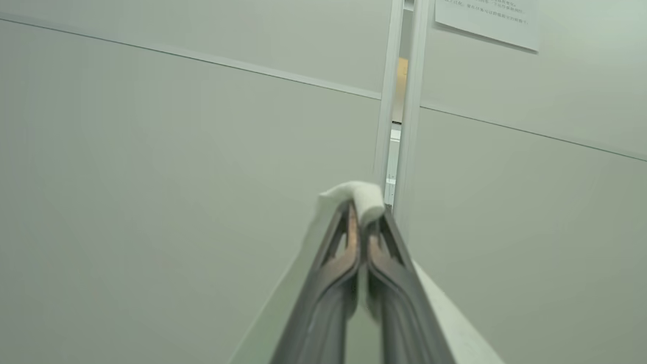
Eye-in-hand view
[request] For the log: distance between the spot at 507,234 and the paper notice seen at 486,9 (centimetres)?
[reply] The distance is about 57.1 cm.
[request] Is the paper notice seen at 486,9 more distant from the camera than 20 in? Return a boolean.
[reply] True
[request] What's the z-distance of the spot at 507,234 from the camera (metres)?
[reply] The depth is 0.757 m.
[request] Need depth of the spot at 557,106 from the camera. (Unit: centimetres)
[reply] Roughly 84.5 cm from the viewpoint.
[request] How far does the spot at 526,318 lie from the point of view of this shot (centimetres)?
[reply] Somewhere near 71.0 cm.
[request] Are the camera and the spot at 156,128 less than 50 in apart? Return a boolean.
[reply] True
